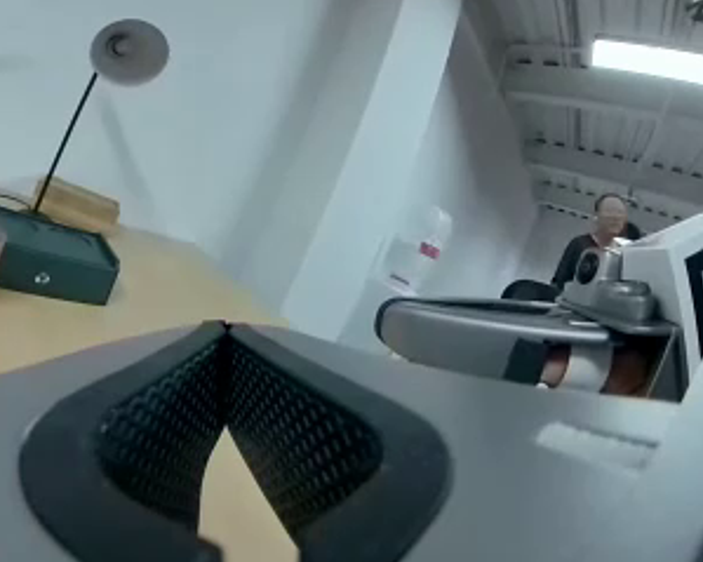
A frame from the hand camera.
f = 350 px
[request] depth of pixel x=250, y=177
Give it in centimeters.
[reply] roughly 123.7cm
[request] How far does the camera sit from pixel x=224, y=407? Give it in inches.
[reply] roughly 4.4in
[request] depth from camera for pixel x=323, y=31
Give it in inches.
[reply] roughly 47.5in
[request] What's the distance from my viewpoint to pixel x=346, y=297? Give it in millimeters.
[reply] roughly 1669mm
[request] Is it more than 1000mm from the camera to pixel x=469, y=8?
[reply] yes
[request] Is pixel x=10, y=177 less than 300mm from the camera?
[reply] no
